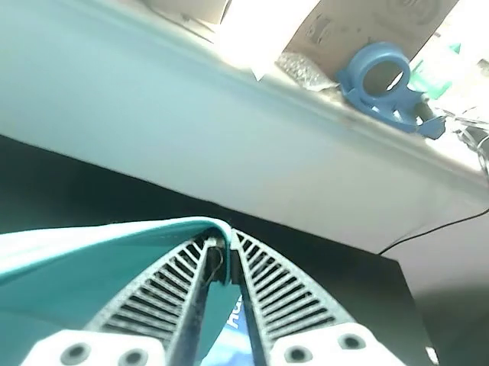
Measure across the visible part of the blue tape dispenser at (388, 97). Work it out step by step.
Real size ≈ 15.1 cm
Endpoints: (359, 51), (410, 132)
Apparent size = √((410 − 359)² + (132 − 51)²) = 96 px
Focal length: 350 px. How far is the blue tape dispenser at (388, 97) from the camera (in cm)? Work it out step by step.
Distance = focal length × real size ÷ apparent size = 350 × 15.1 ÷ 96 = 55.1 cm
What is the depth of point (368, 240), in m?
0.713
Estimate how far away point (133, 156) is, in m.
0.573
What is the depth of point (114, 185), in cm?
56.4
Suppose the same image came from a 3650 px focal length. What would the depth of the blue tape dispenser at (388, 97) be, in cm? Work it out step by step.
Distance = focal length × real size ÷ apparent size = 3650 × 15.1 ÷ 96 = 574.1 cm
